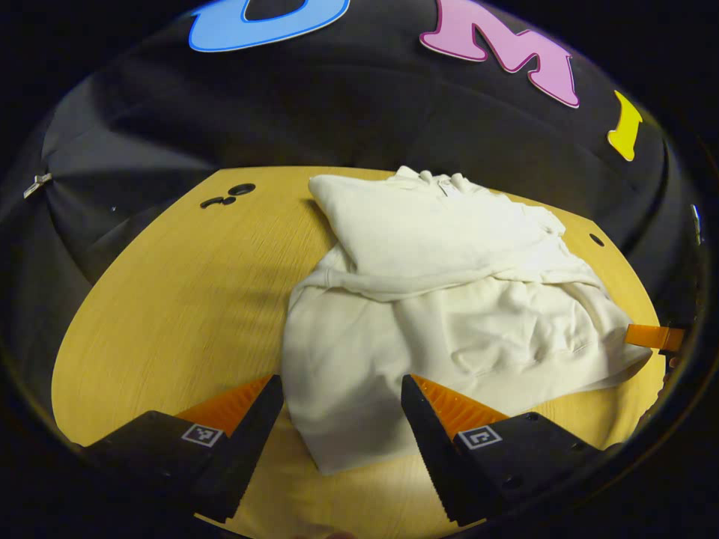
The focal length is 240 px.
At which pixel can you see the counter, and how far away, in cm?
(180, 314), 18.7 cm

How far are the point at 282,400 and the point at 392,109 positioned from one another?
0.473m

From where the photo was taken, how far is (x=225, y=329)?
181 mm

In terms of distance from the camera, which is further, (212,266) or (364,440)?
(212,266)

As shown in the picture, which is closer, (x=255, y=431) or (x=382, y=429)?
(x=255, y=431)

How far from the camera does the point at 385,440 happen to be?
0.113 meters

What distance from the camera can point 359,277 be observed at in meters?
0.209

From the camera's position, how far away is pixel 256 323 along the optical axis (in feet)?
0.623

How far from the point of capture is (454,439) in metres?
0.065

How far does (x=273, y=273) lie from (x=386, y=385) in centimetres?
16.5

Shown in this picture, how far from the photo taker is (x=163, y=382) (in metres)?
0.130

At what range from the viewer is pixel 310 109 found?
0.339 metres

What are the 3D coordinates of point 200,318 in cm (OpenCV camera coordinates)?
(-15.0, 5.2, 18.6)

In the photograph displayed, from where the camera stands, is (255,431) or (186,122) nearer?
(255,431)

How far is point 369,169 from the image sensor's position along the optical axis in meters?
0.480

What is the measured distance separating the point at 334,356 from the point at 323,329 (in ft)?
0.090

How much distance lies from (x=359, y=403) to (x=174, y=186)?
673mm

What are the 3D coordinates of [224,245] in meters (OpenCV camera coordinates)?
(-0.172, -0.035, 0.271)
